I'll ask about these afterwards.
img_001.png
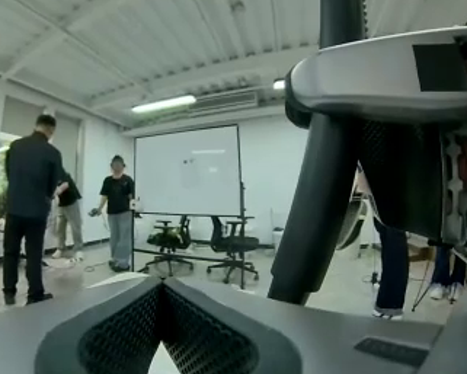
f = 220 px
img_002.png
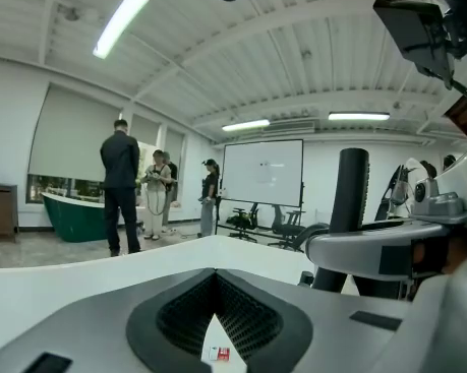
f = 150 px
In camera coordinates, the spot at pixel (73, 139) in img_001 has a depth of 3.2 meters.
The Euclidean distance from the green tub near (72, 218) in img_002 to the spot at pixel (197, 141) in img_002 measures 3.7 meters.
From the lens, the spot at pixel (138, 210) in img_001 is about 2.3 meters away.
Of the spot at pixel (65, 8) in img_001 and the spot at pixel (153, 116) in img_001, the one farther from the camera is the spot at pixel (153, 116) in img_001.
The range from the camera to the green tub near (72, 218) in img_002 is 1.4 meters.
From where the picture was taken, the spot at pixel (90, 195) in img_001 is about 3.6 meters away.
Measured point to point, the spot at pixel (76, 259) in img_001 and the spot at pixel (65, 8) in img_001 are 3.2 meters apart.
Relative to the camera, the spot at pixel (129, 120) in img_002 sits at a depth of 2.7 meters.
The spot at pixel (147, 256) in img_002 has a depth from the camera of 0.6 meters.
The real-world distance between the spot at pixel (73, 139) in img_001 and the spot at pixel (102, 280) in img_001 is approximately 2.7 meters.
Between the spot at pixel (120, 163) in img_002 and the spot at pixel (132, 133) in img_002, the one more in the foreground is the spot at pixel (120, 163) in img_002.
